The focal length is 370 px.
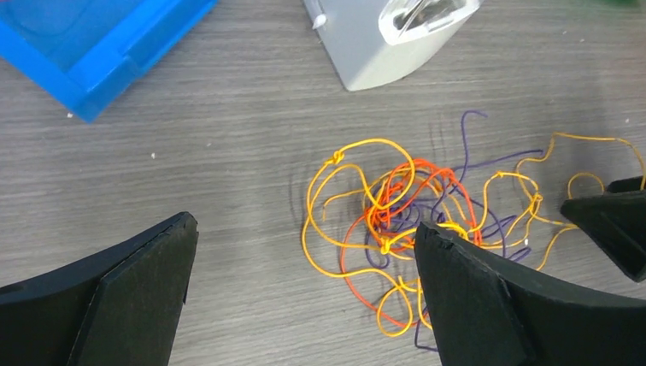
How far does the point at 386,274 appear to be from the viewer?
28.0cm

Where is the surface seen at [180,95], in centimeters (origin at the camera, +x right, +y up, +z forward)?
(-9.7, 6.0, 24.9)

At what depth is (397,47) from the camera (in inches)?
9.18

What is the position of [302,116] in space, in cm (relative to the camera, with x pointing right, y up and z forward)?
(-1.5, 4.9, 27.3)

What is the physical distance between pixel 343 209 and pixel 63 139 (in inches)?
7.51

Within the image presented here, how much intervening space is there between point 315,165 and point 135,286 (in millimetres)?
187

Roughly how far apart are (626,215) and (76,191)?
383 mm

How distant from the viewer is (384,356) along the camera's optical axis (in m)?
0.275

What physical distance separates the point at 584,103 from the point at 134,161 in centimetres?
39.4

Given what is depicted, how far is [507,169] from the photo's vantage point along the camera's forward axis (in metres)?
0.322

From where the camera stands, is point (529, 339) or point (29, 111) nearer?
point (529, 339)

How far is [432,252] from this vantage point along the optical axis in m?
0.127

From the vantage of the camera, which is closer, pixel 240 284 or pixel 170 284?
pixel 170 284

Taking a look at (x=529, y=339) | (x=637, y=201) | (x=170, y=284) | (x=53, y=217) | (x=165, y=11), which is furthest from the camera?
(x=637, y=201)

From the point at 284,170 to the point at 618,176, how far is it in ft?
1.062

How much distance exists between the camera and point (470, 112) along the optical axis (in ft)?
1.037

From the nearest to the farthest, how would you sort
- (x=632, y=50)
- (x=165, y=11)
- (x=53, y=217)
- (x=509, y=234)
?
(x=165, y=11) < (x=53, y=217) < (x=509, y=234) < (x=632, y=50)

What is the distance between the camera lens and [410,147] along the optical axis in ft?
0.972

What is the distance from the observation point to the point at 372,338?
27.3 centimetres

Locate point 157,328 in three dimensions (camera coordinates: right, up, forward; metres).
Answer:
(-0.050, -0.044, 0.110)

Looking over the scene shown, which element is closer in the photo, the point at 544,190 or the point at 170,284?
the point at 170,284

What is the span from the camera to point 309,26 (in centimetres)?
28.1

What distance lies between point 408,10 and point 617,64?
28.3 cm
